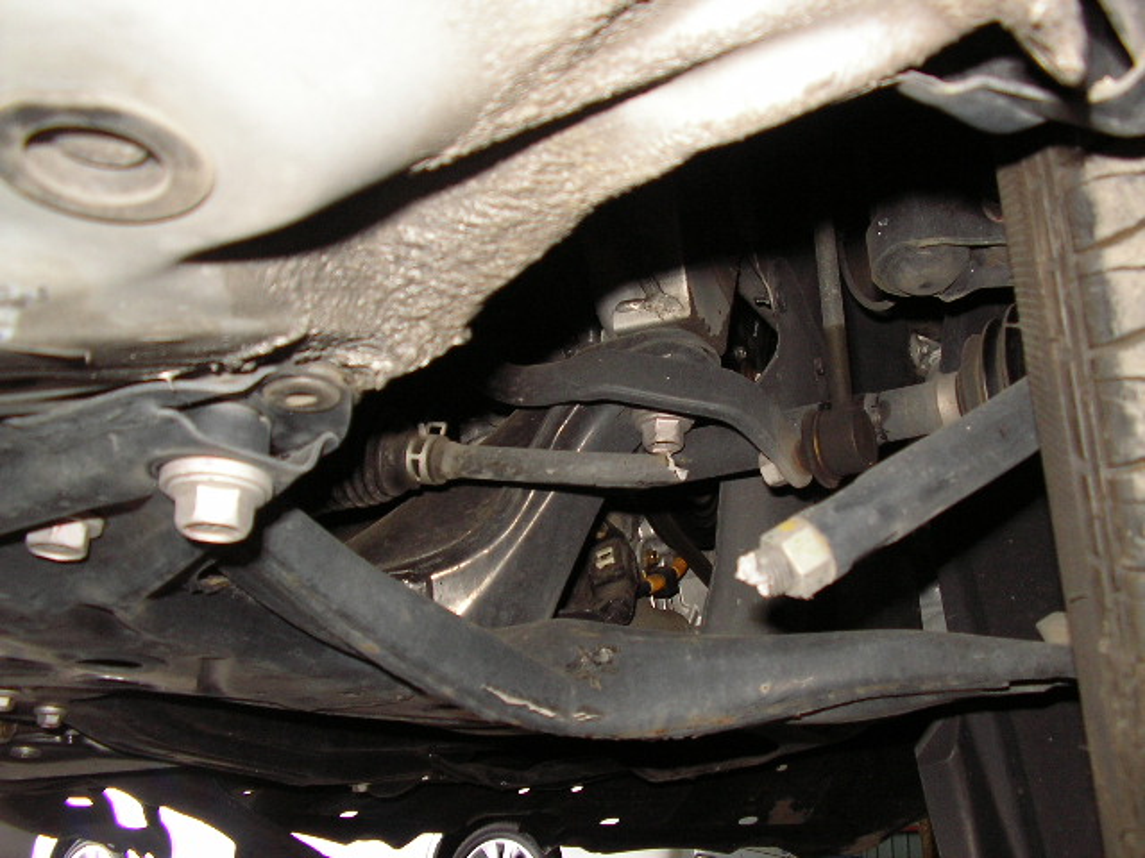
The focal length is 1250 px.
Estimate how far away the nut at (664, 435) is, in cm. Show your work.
Edges: (635, 421), (693, 421)
True size ≈ 2.9 cm
Size in the image = 693 − 635 = 58 px
Distance from the camera = focal length × true size / size in the image = 1250 × 2.9 / 58 = 62.5 cm
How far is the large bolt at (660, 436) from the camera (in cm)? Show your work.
Edges: (636, 423), (693, 423)
True size ≈ 2.9 cm
Size in the image = 693 − 636 = 57 px
Distance from the camera = focal length × true size / size in the image = 1250 × 2.9 / 57 = 63.6 cm
